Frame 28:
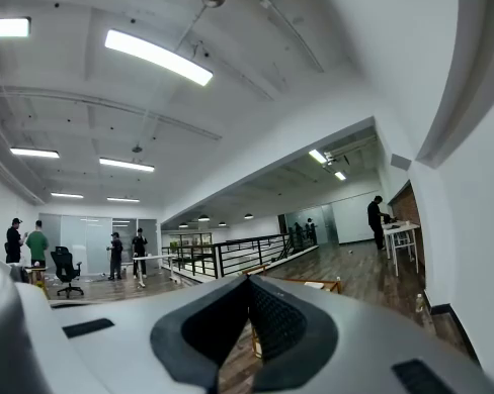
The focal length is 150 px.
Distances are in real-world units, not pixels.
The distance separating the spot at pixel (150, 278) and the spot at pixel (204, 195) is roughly 3.4 m.
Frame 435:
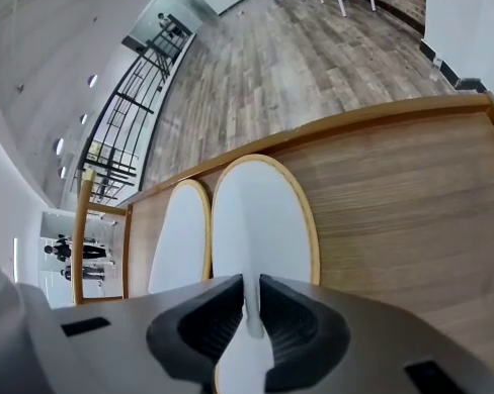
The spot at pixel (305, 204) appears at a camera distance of 0.1 m.
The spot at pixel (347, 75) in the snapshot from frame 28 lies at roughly 1.5 m from the camera.
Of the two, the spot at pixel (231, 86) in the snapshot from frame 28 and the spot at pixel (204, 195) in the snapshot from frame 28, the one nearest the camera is the spot at pixel (231, 86) in the snapshot from frame 28.
